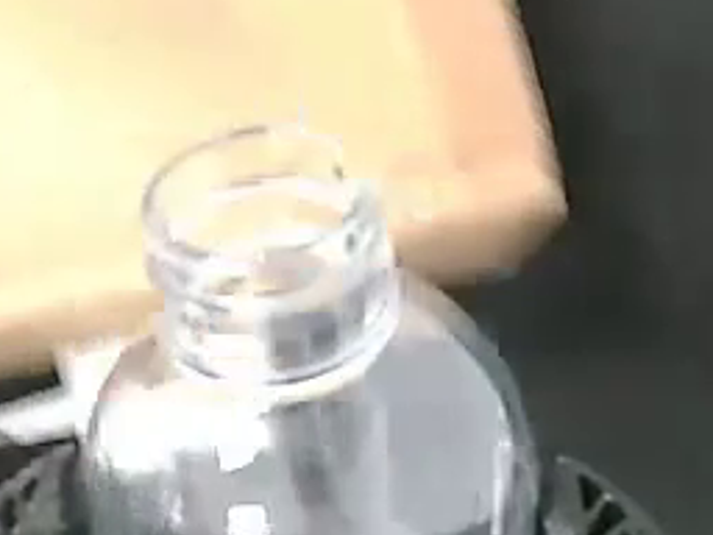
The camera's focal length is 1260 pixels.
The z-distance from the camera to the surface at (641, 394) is 29.6 centimeters.
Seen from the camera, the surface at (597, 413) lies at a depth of 29.4 centimeters.
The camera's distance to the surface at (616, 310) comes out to 30.0 centimeters.
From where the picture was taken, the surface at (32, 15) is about 30.1 centimeters away.
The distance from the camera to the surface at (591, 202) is 30.6 centimeters.
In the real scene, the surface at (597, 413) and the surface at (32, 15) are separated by 16.3 centimeters, point to point.
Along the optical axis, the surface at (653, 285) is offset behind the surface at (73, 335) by 4.5 centimeters.
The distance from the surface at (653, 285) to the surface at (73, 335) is 13.6 centimeters.
